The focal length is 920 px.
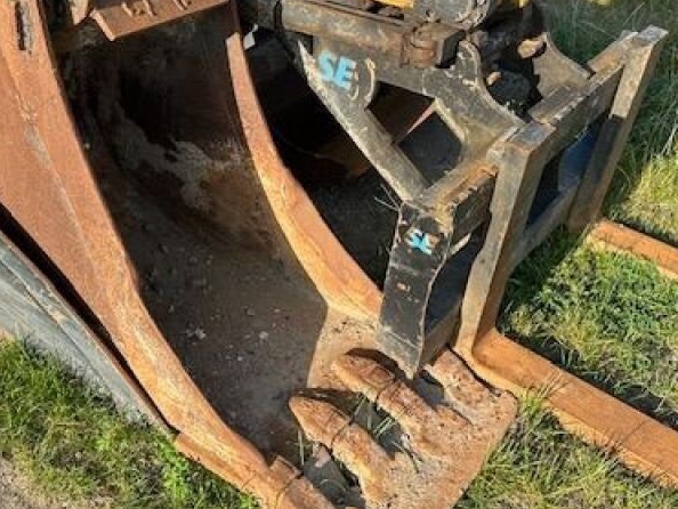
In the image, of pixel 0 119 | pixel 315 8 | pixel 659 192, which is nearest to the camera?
pixel 0 119

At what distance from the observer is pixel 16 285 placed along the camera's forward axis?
7.70ft

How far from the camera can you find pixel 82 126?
2900 mm

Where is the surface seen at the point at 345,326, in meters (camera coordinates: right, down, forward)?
(0.02, 0.21, 2.72)

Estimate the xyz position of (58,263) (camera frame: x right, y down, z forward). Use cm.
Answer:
(-72, 2, 232)

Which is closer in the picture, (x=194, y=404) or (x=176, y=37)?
(x=194, y=404)

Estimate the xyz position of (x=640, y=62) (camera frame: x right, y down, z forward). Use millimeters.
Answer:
(902, -577, 2776)

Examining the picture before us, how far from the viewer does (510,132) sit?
2.40 meters

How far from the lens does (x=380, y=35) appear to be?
2.47 meters

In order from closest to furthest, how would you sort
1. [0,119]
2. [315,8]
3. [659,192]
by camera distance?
[0,119] < [315,8] < [659,192]

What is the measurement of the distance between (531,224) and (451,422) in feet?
2.38

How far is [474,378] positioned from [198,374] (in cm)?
78

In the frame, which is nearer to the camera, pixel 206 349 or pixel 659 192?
pixel 206 349

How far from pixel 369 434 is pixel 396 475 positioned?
130 mm

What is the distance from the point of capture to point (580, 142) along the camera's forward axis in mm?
3211

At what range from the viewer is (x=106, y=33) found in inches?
79.9

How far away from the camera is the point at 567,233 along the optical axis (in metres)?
3.28

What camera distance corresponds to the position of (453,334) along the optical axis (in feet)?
8.74

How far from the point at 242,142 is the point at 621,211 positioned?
1.61 metres

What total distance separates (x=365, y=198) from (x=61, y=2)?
5.50ft

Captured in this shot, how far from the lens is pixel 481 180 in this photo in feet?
7.39

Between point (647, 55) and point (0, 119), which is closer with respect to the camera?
point (0, 119)

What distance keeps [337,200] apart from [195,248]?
73cm
